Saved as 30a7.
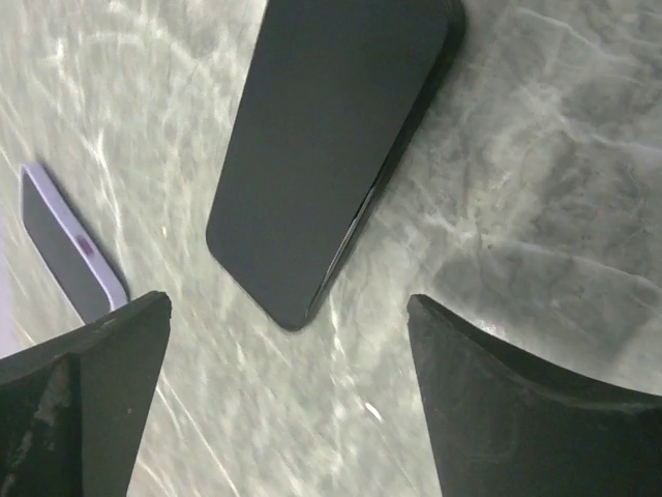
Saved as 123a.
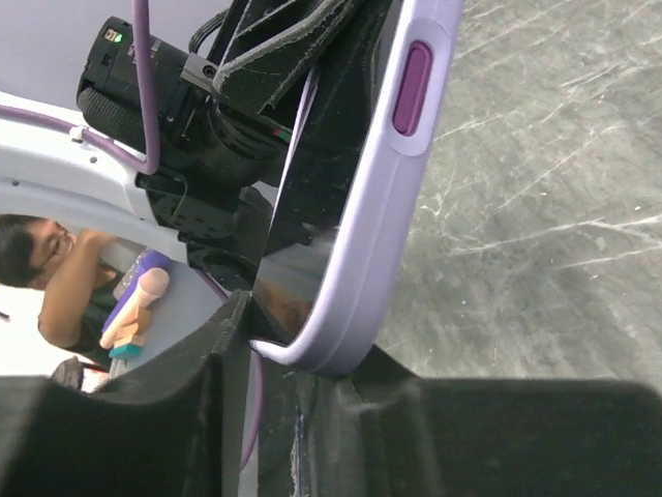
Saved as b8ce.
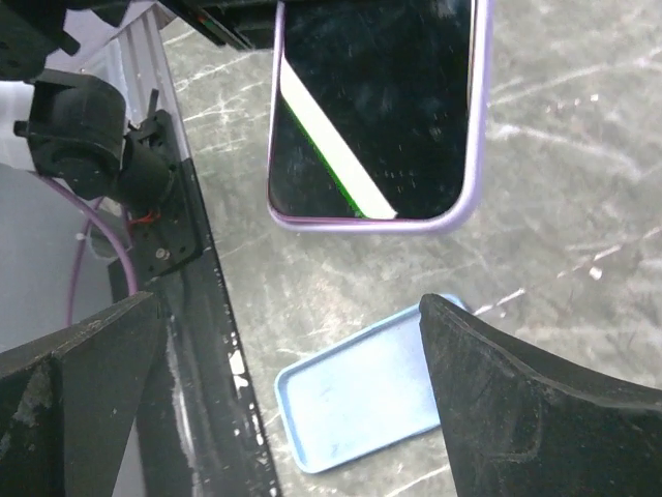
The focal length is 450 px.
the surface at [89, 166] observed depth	35.2 centimetres
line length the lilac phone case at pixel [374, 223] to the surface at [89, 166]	30.3 centimetres
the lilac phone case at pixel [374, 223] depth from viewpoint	14.2 centimetres
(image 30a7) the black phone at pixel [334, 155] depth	16.5 centimetres
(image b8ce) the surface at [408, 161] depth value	13.9 centimetres
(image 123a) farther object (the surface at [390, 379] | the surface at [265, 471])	the surface at [265, 471]
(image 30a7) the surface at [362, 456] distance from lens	20.6 centimetres
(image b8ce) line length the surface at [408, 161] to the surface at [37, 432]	11.6 centimetres
